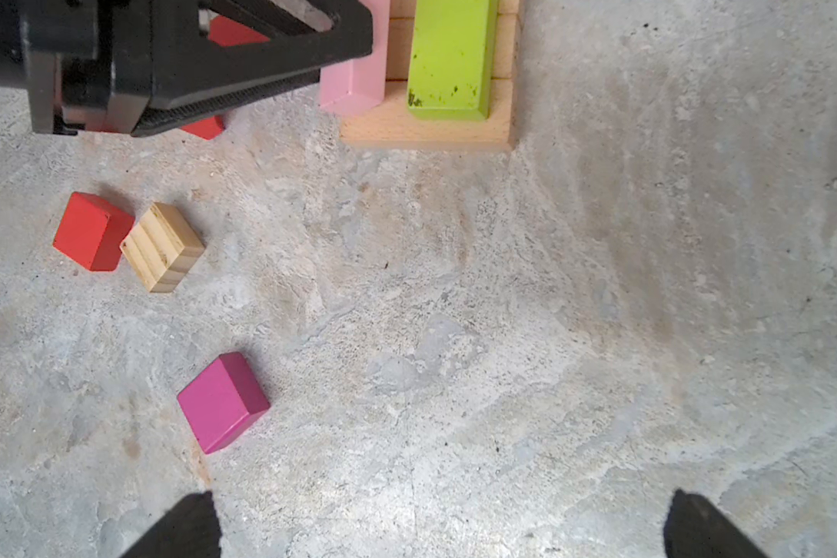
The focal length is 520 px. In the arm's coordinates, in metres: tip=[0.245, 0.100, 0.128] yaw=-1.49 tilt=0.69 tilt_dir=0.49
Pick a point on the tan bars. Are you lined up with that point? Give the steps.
Tan bars: pixel (429, 127)
Where the gripper would land if lowered vertically: (527, 411)
Offset right in the picture ≈ -0.034 m
Offset up in the picture ≈ 0.107 m
Picture right, in the arm's axes = (cos(yaw), sin(yaw)) = (cos(-1.49), sin(-1.49)) = (0.081, -0.997)
Picture up, in the arm's axes = (-sin(yaw), cos(yaw)) = (0.997, 0.081)
Move = offset right · picture right + offset up · picture up = -0.034 · (0.081, -0.997) + 0.107 · (0.997, 0.081) = (0.104, 0.043) m
New position = tip + move = (0.245, 0.100) + (0.104, 0.043) = (0.349, 0.143) m
Distance to move = √(0.104² + 0.043²) = 0.113 m
Lined up (within 0.02 m)? 0.113 ≥ 0.02, so no
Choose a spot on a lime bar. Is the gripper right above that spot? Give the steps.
Lime bar: pixel (454, 33)
Where the gripper would land if lowered vertically: (527, 411)
Offset right in the picture ≈ -0.019 m
Offset up in the picture ≈ 0.135 m
Picture right, in the arm's axes = (cos(yaw), sin(yaw)) = (cos(-1.49), sin(-1.49)) = (0.081, -0.997)
Picture up, in the arm's axes = (-sin(yaw), cos(yaw)) = (0.997, 0.081)
Move = offset right · picture right + offset up · picture up = -0.019 · (0.081, -0.997) + 0.135 · (0.997, 0.081) = (0.133, 0.030) m
New position = tip + move = (0.245, 0.100) + (0.133, 0.030) = (0.378, 0.130) m
Distance to move = √(0.133² + 0.030²) = 0.136 m
Lined up (within 0.02 m)? 0.136 ≥ 0.02, so no
